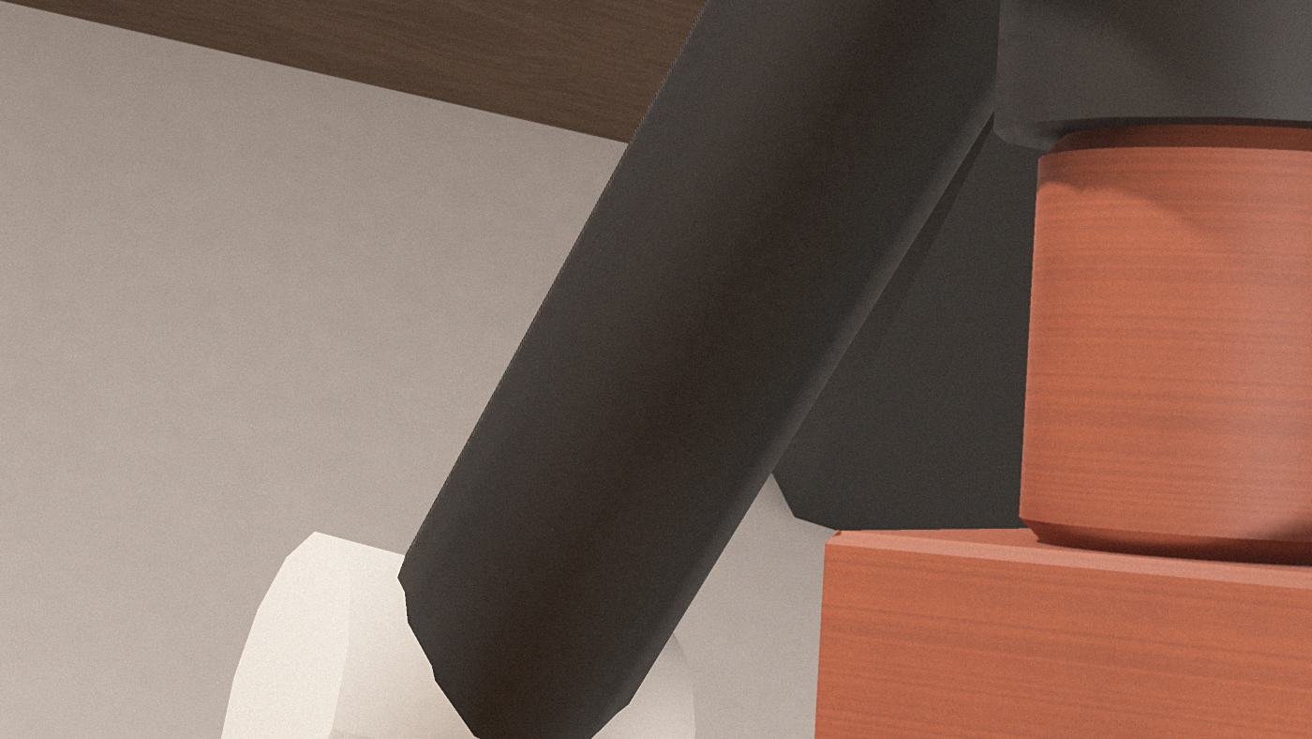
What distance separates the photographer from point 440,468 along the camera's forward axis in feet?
9.36

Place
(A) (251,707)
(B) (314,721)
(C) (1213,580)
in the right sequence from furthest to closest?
(A) (251,707) > (B) (314,721) > (C) (1213,580)

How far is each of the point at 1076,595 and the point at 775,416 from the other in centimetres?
25.8

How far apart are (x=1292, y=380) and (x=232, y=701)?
1.323 ft

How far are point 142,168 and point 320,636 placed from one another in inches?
106.63

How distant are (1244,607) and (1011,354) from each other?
283.1 centimetres

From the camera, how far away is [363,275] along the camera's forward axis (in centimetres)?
326.0

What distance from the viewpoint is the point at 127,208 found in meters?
3.12

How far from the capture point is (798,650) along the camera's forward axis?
2833 millimetres

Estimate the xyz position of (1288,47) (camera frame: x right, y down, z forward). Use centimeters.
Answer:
(7.3, -3.7, 31.5)

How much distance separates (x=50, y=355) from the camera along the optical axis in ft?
8.82

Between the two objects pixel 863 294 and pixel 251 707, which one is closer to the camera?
pixel 863 294

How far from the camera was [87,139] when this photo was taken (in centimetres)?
326.9

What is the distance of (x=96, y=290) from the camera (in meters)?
2.88

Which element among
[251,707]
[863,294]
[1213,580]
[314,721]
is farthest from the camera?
[251,707]

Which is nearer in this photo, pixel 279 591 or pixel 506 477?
pixel 506 477

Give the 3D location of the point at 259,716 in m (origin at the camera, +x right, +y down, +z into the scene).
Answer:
(-0.095, 0.083, 0.649)

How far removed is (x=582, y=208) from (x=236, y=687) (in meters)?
3.21

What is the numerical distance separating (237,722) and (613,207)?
177mm

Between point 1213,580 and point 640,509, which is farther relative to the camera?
point 640,509

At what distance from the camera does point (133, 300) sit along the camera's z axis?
2899 millimetres

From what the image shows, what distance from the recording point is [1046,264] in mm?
340

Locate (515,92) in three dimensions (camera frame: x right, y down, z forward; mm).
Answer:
(-212, -419, 4107)
